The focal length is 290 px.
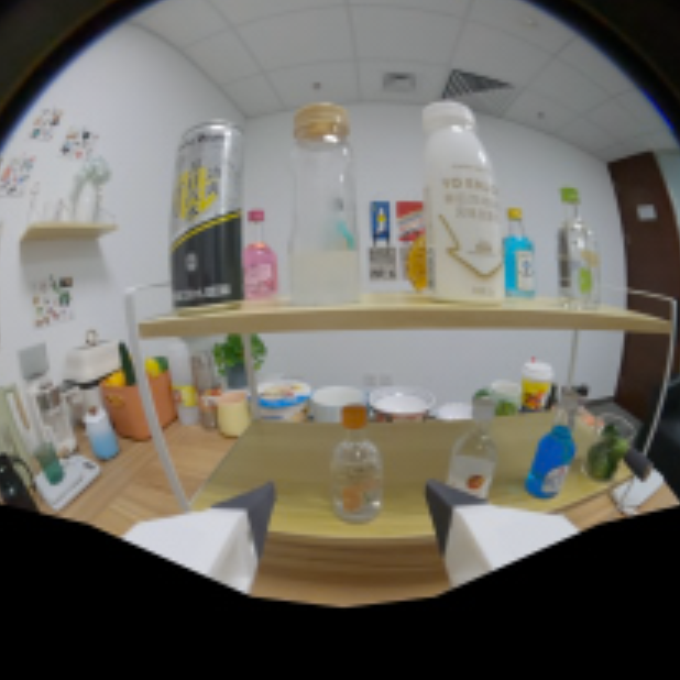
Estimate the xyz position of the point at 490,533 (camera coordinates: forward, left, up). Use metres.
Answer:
(0.064, -0.046, -0.059)

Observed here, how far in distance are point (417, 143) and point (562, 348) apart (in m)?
2.001

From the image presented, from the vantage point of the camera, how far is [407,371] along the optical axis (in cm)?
204.8

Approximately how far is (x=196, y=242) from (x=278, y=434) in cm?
25.9

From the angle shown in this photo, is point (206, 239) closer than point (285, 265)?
Yes

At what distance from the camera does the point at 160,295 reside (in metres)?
1.127

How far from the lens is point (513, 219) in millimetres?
246

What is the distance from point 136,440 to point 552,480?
81.9cm

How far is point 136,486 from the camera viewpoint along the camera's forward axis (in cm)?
40.0

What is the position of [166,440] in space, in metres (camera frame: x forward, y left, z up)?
(0.588, 0.430, -0.246)

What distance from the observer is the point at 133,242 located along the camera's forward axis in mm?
909

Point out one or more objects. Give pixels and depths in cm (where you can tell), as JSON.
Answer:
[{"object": "wooden counter", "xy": [288, 457], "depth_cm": 29.5}, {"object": "wooden shelf", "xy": [404, 321], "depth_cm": 14.5}, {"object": "blue bottle", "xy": [552, 460], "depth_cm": 17.5}, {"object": "corked glass carafe", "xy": [325, 209]}, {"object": "pink bottle", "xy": [259, 259], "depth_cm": 27.5}, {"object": "tall white bottle", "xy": [460, 209], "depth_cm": 14.5}]

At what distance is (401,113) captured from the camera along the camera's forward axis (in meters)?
1.658

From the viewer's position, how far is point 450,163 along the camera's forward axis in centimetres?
14.1

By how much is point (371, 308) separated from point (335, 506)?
6.35 inches

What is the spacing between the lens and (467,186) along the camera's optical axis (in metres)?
0.140

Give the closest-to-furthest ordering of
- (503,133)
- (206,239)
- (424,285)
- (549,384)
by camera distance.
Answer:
(206,239), (424,285), (549,384), (503,133)

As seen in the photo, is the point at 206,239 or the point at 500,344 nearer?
the point at 206,239
